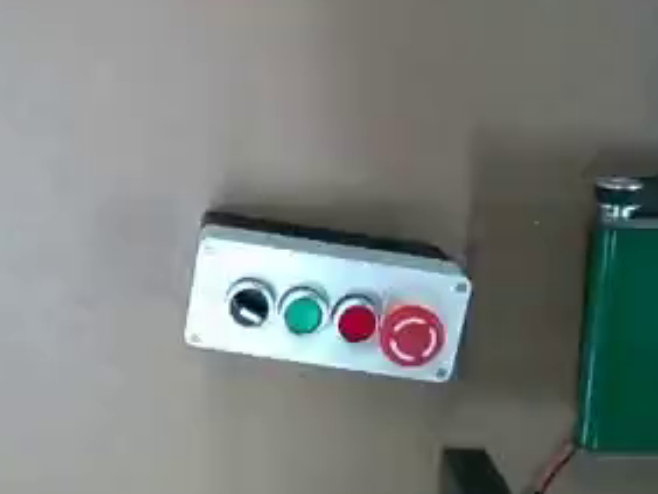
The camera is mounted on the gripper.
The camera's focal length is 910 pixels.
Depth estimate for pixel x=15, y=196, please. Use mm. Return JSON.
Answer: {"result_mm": 592}
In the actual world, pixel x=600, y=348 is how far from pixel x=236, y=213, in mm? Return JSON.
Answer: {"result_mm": 249}
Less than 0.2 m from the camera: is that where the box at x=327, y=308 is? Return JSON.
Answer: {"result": false}
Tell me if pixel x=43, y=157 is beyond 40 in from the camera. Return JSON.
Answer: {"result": false}
